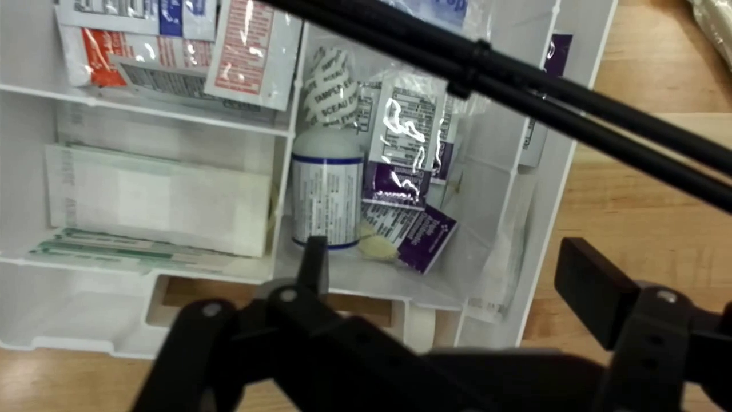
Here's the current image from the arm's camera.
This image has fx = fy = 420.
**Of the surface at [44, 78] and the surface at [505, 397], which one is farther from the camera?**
That would be the surface at [44, 78].

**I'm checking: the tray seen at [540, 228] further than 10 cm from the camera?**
yes

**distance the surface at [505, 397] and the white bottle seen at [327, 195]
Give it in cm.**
~12.8 cm

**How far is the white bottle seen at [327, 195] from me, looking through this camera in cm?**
Maybe 19.3 cm.

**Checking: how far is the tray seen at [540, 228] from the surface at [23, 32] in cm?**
Around 24.1 cm, point to point.

